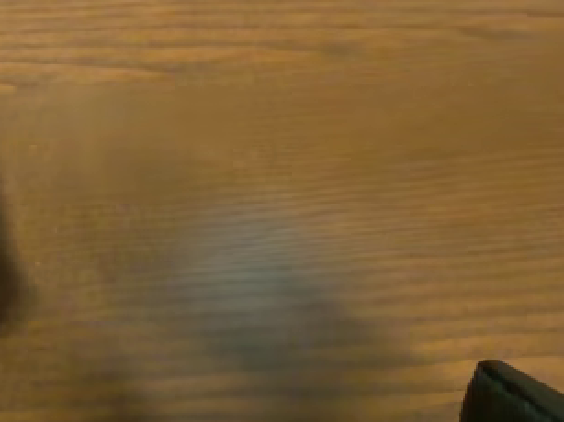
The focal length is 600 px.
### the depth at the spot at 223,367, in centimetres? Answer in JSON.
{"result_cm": 21.3}

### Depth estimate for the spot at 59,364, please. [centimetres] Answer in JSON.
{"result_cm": 20.5}

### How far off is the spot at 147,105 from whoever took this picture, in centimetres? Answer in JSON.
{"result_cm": 28.4}

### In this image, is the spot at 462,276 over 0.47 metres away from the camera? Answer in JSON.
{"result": false}

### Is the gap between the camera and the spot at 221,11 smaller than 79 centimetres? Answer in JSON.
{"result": true}

